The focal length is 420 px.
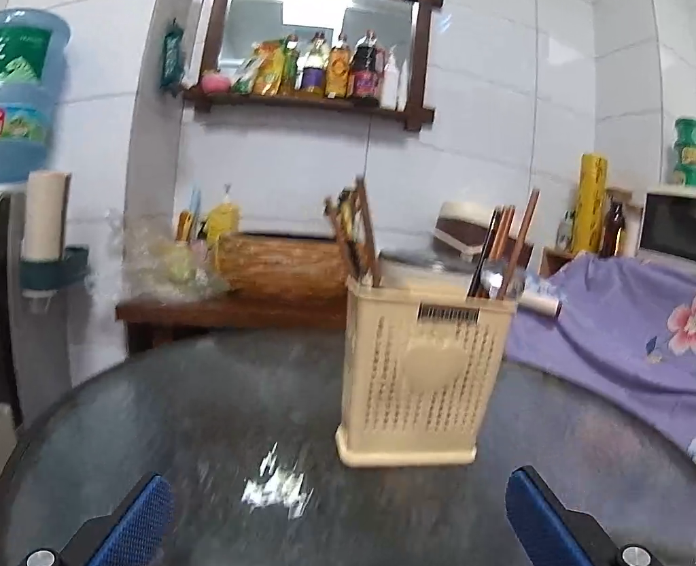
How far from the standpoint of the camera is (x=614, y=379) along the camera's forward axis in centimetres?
76.9

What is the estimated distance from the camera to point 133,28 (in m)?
0.764

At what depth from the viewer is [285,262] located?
2.908ft

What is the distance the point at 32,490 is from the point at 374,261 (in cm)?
35.1

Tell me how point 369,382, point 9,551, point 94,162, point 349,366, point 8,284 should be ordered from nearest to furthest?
point 9,551
point 369,382
point 349,366
point 8,284
point 94,162

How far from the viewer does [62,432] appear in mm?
321

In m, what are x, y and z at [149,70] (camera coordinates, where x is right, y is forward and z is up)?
(-0.467, 0.835, 0.535)

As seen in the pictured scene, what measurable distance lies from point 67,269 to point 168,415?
1.659ft

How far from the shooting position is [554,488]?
326 mm

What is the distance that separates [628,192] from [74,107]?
161.2 cm

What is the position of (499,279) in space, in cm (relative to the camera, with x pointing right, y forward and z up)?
(14.6, 38.8, 0.6)

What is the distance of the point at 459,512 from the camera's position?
0.289 meters

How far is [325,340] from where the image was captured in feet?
2.337

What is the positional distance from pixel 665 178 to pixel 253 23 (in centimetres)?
142.3

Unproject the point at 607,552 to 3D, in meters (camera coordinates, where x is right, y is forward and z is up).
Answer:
(0.054, 0.060, -0.052)

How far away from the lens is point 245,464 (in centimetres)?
33.0

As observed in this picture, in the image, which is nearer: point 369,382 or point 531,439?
point 369,382

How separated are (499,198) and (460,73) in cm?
46.5

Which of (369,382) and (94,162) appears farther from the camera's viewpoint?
(94,162)

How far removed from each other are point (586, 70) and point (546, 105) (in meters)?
0.304

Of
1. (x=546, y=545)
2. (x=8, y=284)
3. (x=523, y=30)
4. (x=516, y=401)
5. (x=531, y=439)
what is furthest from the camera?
(x=523, y=30)

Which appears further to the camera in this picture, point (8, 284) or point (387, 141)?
point (387, 141)

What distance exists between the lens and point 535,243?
1430 mm
